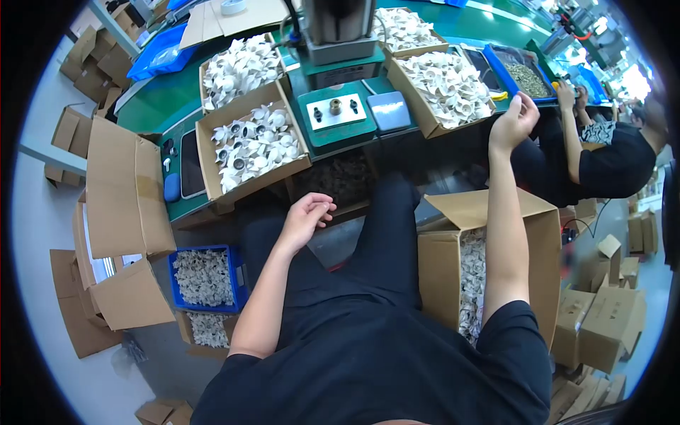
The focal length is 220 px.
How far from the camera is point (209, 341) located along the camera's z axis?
0.905 metres

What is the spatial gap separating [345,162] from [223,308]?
103.0 cm

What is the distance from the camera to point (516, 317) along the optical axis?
0.754ft

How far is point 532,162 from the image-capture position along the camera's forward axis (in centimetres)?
64.0

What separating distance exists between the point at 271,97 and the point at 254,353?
514mm

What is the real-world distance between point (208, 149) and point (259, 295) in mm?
315

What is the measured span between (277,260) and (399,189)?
1.341 ft

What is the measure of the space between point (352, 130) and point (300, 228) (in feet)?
0.681

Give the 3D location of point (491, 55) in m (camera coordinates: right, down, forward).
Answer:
(0.468, -0.518, 0.445)

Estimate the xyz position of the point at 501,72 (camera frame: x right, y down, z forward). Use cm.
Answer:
(48.3, -44.6, 44.4)

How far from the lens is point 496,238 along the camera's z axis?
1.109ft

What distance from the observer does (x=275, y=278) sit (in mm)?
383

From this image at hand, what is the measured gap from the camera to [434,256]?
0.480m

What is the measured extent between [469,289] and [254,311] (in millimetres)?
699

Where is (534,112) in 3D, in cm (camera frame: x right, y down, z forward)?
(34.6, -19.0, 25.6)

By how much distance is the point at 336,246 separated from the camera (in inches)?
43.28

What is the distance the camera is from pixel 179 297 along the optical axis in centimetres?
95.2

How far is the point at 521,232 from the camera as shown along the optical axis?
31.0cm
